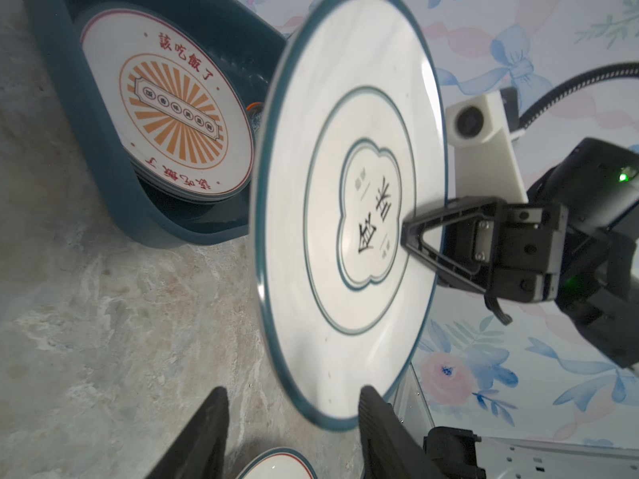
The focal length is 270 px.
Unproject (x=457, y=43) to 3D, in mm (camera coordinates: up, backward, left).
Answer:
(346, -538, -258)

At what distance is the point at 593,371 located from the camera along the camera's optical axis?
1.880ft

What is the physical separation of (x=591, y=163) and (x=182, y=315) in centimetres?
35.5

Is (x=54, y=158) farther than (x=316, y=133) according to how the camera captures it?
Yes

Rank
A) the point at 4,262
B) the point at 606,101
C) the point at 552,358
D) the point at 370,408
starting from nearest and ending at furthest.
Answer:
1. the point at 370,408
2. the point at 4,262
3. the point at 606,101
4. the point at 552,358

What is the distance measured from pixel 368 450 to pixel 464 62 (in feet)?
2.114

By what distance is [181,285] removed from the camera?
23.6 cm

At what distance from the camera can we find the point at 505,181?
0.215 meters

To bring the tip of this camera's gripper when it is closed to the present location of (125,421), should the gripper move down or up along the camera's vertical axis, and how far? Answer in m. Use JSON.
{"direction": "down", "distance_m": 0.067}

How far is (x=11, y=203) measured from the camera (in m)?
0.152

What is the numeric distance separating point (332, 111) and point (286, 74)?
3.7cm

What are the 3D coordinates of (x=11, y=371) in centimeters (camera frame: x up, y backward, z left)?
(-7.0, -13.5, 17.4)

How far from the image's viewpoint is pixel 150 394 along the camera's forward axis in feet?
0.627

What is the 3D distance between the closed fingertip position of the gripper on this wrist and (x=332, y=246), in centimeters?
5.5

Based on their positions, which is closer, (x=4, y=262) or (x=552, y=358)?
(x=4, y=262)

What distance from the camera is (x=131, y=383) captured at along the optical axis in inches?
7.18

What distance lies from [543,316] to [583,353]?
0.093 meters

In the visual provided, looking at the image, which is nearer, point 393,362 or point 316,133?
point 316,133

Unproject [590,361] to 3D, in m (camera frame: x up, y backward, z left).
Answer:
(-0.224, -0.570, -0.528)

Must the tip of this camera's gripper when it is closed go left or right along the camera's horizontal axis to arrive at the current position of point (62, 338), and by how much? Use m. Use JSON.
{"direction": "left", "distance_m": 0.157}

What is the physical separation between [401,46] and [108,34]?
225 millimetres

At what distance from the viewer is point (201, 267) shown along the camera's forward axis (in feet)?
0.848

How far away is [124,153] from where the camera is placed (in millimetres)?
150

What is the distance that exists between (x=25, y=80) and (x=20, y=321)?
0.157m

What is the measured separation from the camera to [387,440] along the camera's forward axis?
71mm

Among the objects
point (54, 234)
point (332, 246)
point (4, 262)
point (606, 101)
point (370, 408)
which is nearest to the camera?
point (370, 408)

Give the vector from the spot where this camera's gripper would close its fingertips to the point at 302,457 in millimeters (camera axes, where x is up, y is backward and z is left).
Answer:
(-169, -192, 11)
